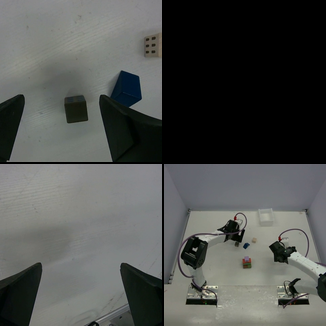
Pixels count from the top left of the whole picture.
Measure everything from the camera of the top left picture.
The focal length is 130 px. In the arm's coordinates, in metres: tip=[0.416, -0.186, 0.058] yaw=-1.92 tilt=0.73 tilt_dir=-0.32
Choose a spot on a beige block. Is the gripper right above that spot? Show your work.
Beige block: at (160, 44)
Going straight down, the gripper lands at: (62, 93)
Error right in the picture ~ 0.124 m
Error up in the picture ~ 0.070 m
Picture right, in the arm's axes = (cos(yaw), sin(yaw)) = (cos(-1.92), sin(-1.92)) = (-0.342, -0.940)
Picture up, in the arm's axes = (-sin(yaw), cos(yaw)) = (0.940, -0.342)
Move = error right * picture right + error up * picture up = 0.124 * (-0.342, -0.940) + 0.070 * (0.940, -0.342) = (0.023, -0.141) m
Goal = tip + move = (0.416, -0.186) + (0.023, -0.141) = (0.439, -0.327) m
Length of the move = sqrt(0.023**2 + (-0.141)**2) = 0.143 m
Lined up (within 0.02 m)? 0.143 >= 0.02, so no
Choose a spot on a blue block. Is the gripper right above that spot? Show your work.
Blue block: at (126, 88)
Going straight down, the gripper lands at: (62, 93)
Error right in the picture ~ 0.089 m
Error up in the picture ~ 0.013 m
Picture right, in the arm's axes = (cos(yaw), sin(yaw)) = (cos(-1.92), sin(-1.92)) = (-0.342, -0.940)
Picture up, in the arm's axes = (-sin(yaw), cos(yaw)) = (0.940, -0.342)
Move = error right * picture right + error up * picture up = 0.089 * (-0.342, -0.940) + 0.013 * (0.940, -0.342) = (-0.018, -0.088) m
Goal = tip + move = (0.416, -0.186) + (-0.018, -0.088) = (0.398, -0.274) m
Length of the move = sqrt((-0.018)**2 + (-0.088)**2) = 0.090 m
Lined up (within 0.02 m)? 0.090 >= 0.02, so no
